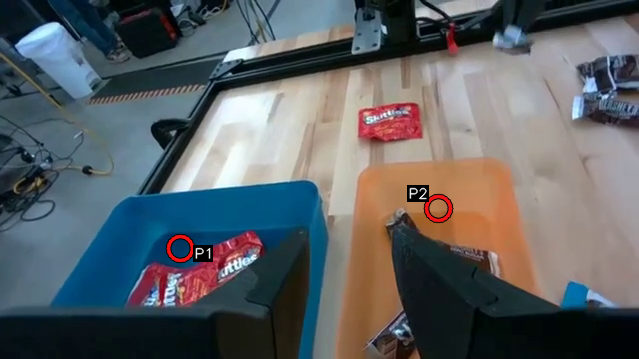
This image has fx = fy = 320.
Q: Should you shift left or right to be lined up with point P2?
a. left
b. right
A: b. right
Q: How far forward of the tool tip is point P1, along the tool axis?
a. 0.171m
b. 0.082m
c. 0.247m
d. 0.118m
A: c. 0.247m
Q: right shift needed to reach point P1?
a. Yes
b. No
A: b. No
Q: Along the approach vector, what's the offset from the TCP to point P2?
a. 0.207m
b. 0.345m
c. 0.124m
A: a. 0.207m
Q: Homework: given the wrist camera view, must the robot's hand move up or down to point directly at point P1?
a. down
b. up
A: a. down
